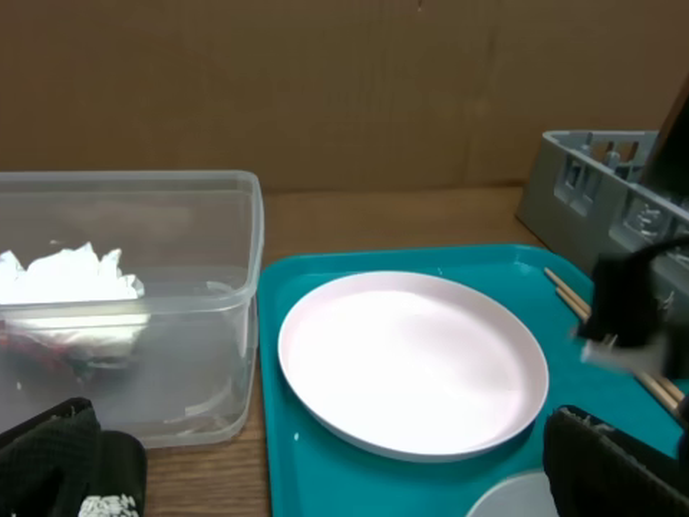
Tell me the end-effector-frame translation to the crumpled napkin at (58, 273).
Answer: left by 7.4 inches, down by 3.2 inches, forward by 8.6 inches
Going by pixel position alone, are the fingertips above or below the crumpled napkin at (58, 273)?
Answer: below
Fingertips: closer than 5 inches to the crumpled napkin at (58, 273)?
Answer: no
